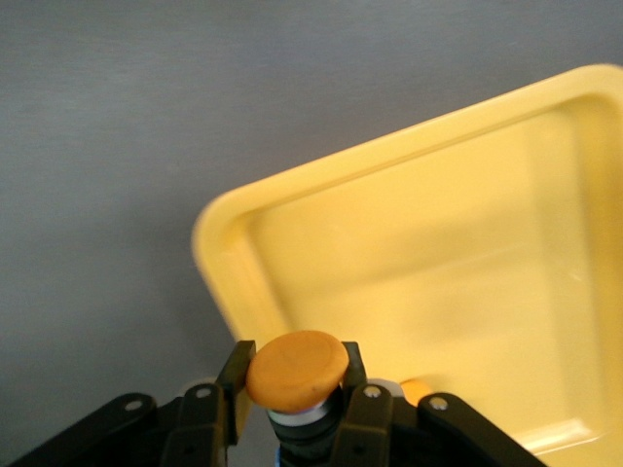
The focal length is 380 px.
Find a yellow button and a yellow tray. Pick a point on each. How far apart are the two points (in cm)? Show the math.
Yellow button: at (295, 372), depth ~ 13.1 cm
Yellow tray: at (453, 243), depth ~ 25.4 cm
Difference in the image plane ~ 10.9 cm
Depth difference = 25.4 - 13.1 = 12.3 cm
Distance = sqrt(difference in the image plane**2 + depth difference**2) = sqrt(10.9**2 + 12.3**2) = 16.4 cm
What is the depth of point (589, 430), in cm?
31.6
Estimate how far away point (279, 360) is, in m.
0.139
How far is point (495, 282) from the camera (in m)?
0.265
